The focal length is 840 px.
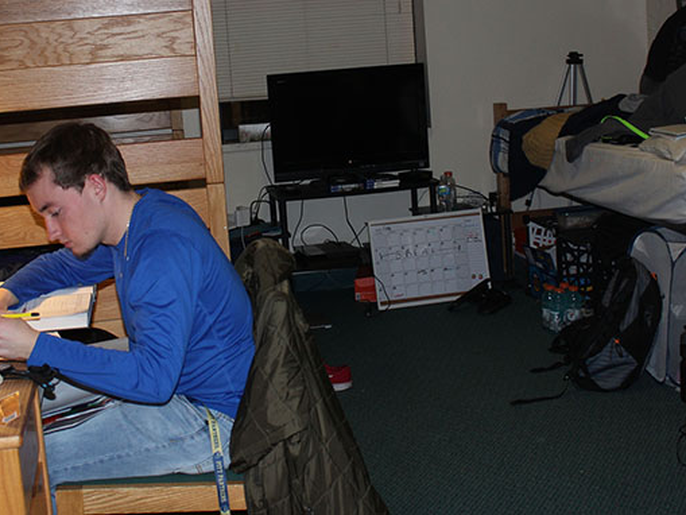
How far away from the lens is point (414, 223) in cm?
454

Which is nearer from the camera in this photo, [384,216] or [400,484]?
[400,484]

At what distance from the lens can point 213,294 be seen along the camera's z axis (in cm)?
170

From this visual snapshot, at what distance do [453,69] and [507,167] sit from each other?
2.55ft

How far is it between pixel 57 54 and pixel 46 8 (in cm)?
13

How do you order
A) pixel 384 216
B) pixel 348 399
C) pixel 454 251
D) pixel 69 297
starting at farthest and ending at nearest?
pixel 384 216
pixel 454 251
pixel 348 399
pixel 69 297

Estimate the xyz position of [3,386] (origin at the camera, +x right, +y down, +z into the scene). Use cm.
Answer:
(-61, 23, 150)

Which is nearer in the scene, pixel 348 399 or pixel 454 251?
pixel 348 399

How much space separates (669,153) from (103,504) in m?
2.43

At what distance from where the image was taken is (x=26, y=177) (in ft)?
5.64

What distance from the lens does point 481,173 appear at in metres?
5.39

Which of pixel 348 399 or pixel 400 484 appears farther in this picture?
pixel 348 399

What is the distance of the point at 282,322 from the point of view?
162 cm

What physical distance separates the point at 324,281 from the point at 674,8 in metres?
2.66

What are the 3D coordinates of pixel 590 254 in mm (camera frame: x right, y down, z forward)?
(1126, -15, 3857)

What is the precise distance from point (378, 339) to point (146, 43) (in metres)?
2.00

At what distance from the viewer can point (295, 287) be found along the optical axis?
16.4 ft

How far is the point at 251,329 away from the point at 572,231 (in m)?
2.53

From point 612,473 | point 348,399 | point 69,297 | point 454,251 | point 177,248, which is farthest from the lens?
point 454,251

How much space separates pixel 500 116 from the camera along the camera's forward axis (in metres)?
5.12

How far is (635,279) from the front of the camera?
3126 millimetres

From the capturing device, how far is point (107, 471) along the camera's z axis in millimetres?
1715

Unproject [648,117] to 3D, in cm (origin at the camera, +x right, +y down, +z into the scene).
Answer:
(138, -63, 384)
